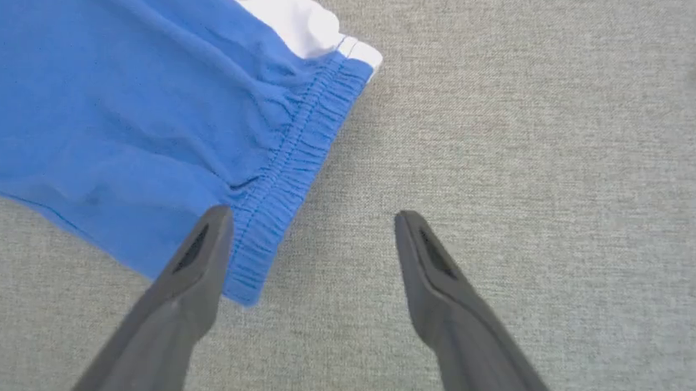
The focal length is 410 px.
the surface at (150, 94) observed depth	6.7 inches
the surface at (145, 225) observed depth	6.2 inches
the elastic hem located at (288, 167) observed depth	5.8 inches
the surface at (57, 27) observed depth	7.4 inches
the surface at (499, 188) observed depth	7.0 inches
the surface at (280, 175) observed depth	5.8 inches
